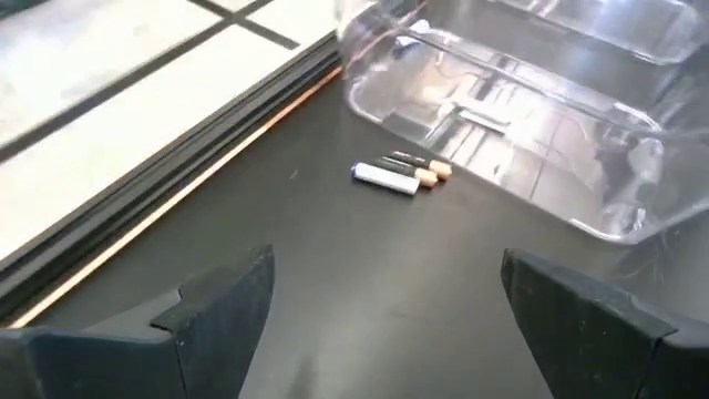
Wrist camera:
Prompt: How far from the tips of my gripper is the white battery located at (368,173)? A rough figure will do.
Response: 5 in

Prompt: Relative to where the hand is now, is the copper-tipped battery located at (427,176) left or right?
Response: right

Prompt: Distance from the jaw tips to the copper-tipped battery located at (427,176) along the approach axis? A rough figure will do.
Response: 5 in

